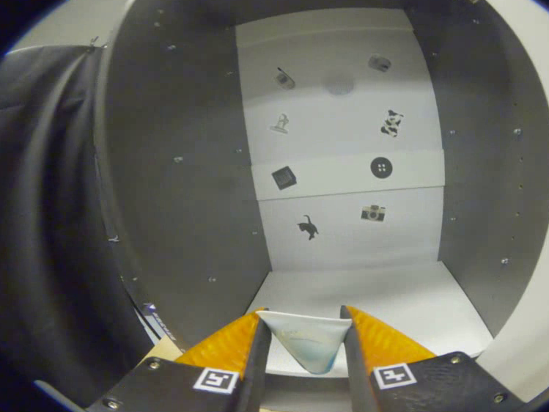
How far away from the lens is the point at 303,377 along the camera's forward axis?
0.659 feet

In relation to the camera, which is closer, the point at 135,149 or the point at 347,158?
the point at 135,149

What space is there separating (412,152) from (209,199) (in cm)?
34.5

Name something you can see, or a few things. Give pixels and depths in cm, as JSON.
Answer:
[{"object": "open cabinet", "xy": [183, 184], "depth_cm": 25.0}, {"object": "tilted square", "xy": [284, 177], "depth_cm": 44.0}, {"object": "pale back panel", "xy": [344, 133], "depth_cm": 39.2}, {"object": "round button", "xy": [381, 167], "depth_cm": 38.8}, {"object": "white bottom shelf", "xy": [403, 302], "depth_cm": 28.7}]

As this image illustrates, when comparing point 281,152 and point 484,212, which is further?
point 281,152

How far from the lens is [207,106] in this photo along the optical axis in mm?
301

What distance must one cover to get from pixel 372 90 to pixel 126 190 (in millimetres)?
411

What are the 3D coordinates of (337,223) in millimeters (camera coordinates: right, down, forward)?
(117, 37, 436)

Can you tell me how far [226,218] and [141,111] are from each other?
207 millimetres

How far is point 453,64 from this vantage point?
0.706 feet

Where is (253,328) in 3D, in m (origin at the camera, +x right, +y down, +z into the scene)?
(-0.013, 0.074, 0.112)

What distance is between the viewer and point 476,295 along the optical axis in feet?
0.720

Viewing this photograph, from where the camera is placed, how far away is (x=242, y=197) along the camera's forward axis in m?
0.396

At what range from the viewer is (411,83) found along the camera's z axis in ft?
1.085

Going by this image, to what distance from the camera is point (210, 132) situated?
1.026 feet

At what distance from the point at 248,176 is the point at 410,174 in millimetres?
293

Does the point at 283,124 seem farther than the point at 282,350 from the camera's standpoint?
Yes

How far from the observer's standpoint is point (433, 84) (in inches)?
12.28
